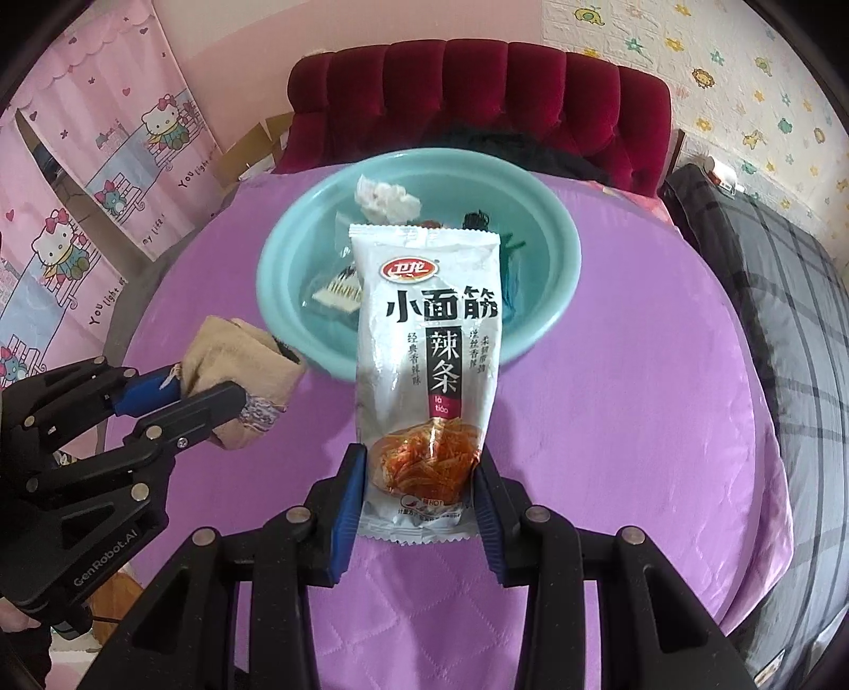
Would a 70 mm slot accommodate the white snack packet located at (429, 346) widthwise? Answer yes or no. yes
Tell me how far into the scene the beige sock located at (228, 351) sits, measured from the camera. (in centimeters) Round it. approx. 12 cm
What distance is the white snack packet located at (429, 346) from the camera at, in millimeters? approx. 117 mm
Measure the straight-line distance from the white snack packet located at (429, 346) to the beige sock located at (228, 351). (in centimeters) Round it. approx. 8 cm
